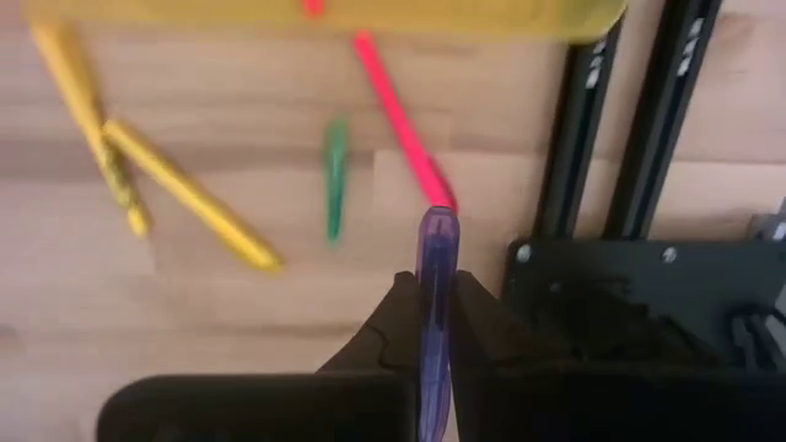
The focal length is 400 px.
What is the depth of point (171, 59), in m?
0.232
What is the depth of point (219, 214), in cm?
26.3
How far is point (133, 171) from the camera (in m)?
0.254
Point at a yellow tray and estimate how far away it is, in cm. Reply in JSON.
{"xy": [560, 19], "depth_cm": 23.7}
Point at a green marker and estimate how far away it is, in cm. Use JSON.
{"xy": [337, 143], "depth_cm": 25.6}
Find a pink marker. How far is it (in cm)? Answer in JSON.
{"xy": [435, 186], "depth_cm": 26.5}
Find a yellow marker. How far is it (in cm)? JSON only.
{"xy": [214, 214], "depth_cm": 26.1}
